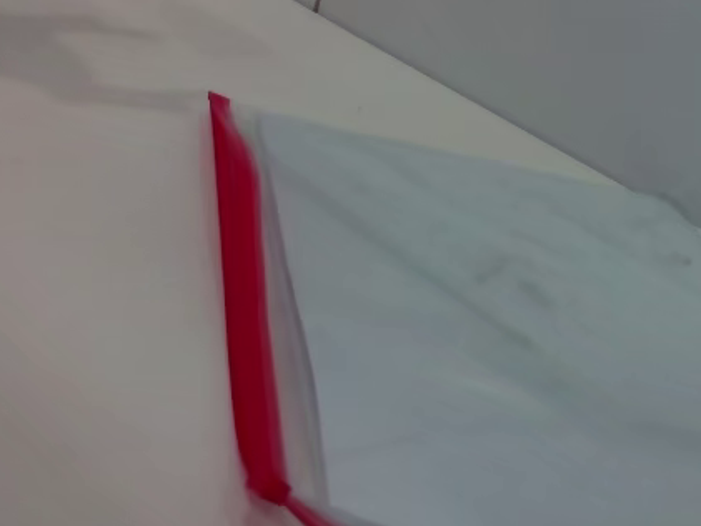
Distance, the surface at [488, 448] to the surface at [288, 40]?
The straight-line distance between the surface at [488, 448] and the surface at [288, 40] is 344 millimeters.

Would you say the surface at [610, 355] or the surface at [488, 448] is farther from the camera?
Between the surface at [610, 355] and the surface at [488, 448], the one lying at greater depth is the surface at [610, 355].

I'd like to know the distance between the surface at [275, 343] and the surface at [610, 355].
The distance separating the surface at [275, 343] and the surface at [610, 355] is roughly 121 millimeters.

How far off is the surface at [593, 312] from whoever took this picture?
Looking through the camera, the surface at [593, 312] is about 368 millimeters away.

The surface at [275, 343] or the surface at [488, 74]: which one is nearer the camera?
Looking at the surface at [275, 343] and the surface at [488, 74], the camera sits closer to the surface at [275, 343].

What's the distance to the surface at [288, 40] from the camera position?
In camera coordinates, the surface at [288, 40] has a depth of 564 millimeters.

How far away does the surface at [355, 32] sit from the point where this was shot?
The surface at [355, 32] appears at a camera distance of 621 millimeters.

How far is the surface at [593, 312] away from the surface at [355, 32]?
Between the surface at [593, 312] and the surface at [355, 32], the distance is 312 millimeters.

